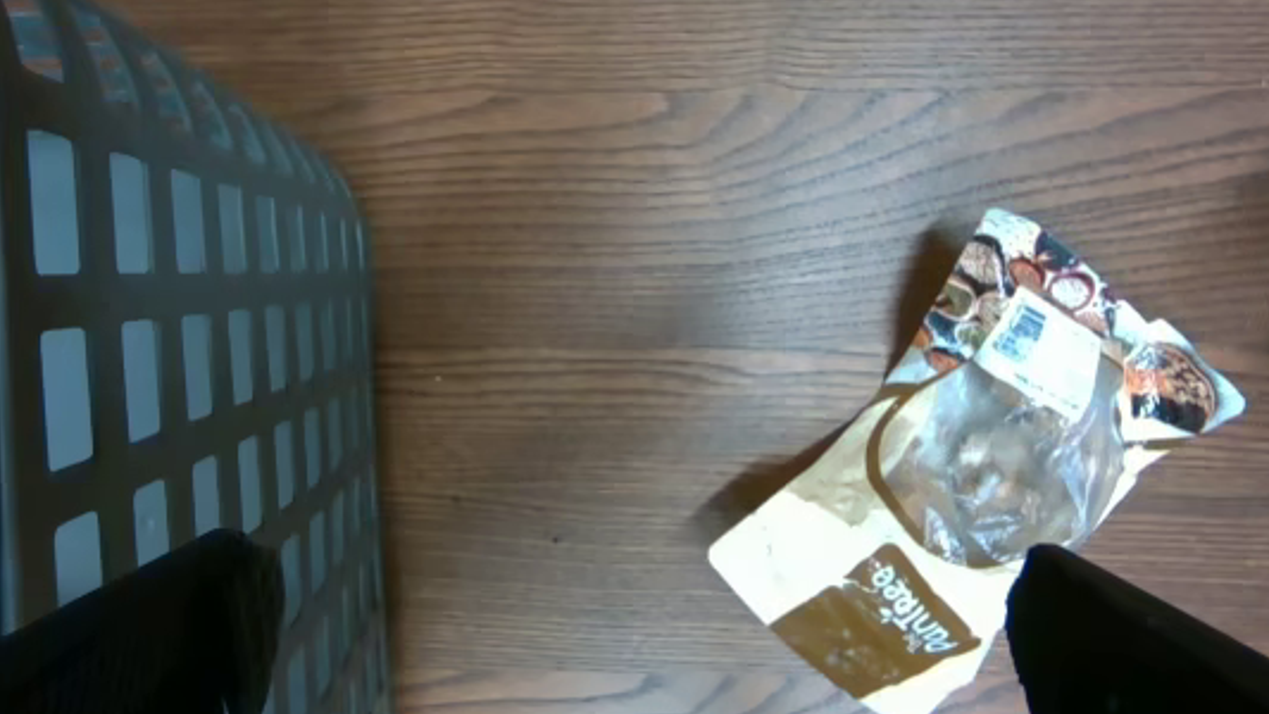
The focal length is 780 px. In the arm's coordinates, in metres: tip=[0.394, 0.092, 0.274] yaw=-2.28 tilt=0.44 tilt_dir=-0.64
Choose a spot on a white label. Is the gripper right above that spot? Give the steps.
White label: at (1039, 351)
Spot straight below the gripper: (653, 363)
Offset right in the picture ≈ 0.161 m
Offset up in the picture ≈ 0.012 m
Picture right, in the arm's axes = (cos(yaw), sin(yaw)) = (cos(-2.28), sin(-2.28)) = (-0.651, -0.759)
Picture up, in the arm's axes = (-sin(yaw), cos(yaw)) = (0.759, -0.651)
Move = offset right × picture right + offset up × picture up = 0.161 × (-0.651, -0.759) + 0.012 × (0.759, -0.651) = (-0.096, -0.130) m
New position = tip + move = (0.394, 0.092) + (-0.096, -0.130) = (0.298, -0.038) m
Length of the move = √((-0.096)² + (-0.130)²) = 0.162 m
Lined up (within 0.02 m)? 0.162 ≥ 0.02, so no
